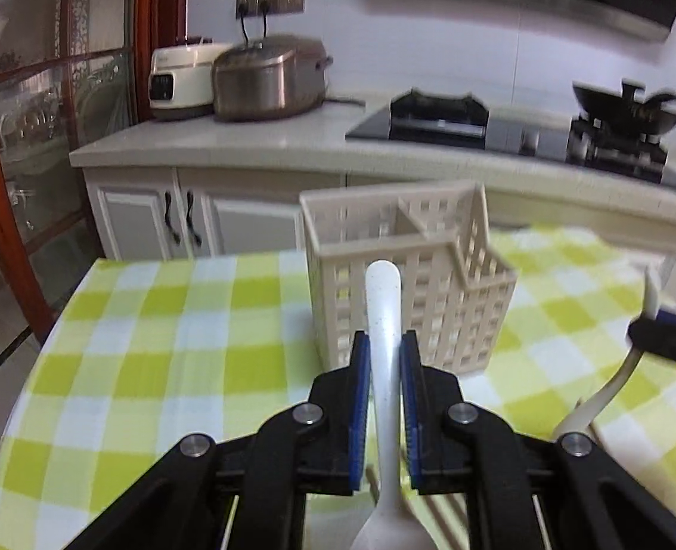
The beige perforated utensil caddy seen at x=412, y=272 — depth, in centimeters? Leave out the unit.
21.9

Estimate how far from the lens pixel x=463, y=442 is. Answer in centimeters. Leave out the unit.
7.3

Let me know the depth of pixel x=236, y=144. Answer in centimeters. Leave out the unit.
64.4

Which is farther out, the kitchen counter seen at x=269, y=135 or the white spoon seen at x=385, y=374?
kitchen counter

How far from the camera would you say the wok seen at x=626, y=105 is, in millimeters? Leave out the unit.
534

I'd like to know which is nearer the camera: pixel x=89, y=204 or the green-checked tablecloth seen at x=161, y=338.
green-checked tablecloth seen at x=161, y=338

